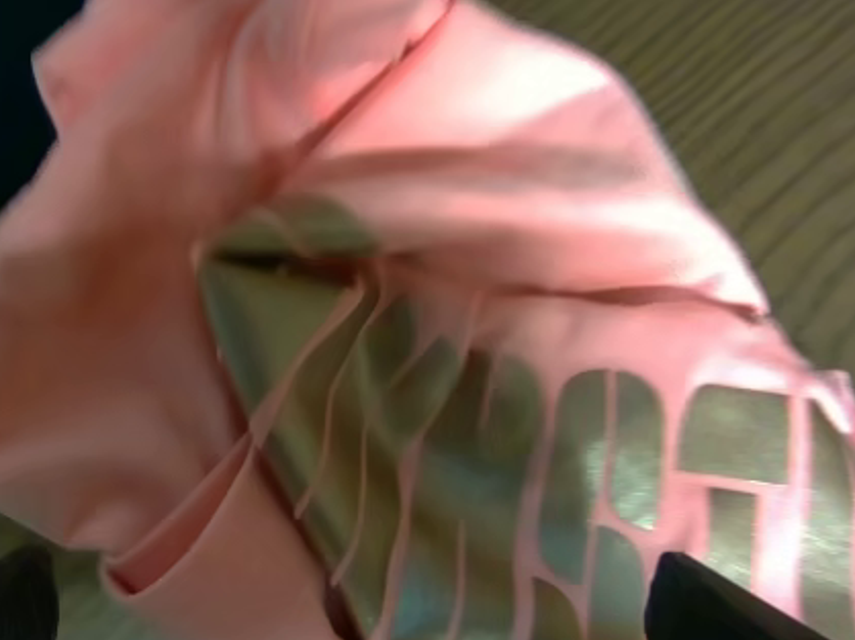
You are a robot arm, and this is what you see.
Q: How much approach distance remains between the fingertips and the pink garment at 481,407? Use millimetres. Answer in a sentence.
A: Looking down the gripper's axis, the fingertips are behind the pink garment at 481,407 by 25 millimetres.
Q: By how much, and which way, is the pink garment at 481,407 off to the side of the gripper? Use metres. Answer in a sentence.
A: Relative to the jaws, the side-to-side position of the pink garment at 481,407 is 0.021 metres to the right.
